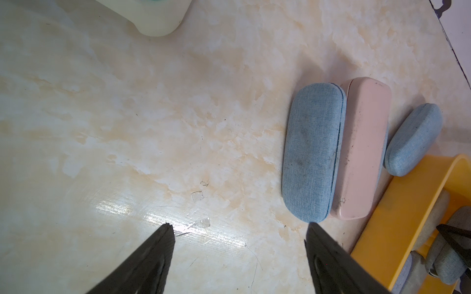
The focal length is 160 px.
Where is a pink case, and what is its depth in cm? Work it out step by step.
Position in the image: (362, 153)
Opposite edges: (355, 219), (367, 77)
Apparent span = √((367 − 355)² + (219 − 77)²) = 143 px
Real span ≈ 15.9 cm
Distance from the camera = focal length × real span ÷ apparent span = 160 × 15.9 ÷ 143 = 17.8 cm
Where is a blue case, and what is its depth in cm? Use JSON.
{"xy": [313, 155], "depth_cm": 18.5}
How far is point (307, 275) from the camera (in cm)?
27.2
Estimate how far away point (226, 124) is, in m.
0.19
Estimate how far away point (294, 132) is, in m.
0.20
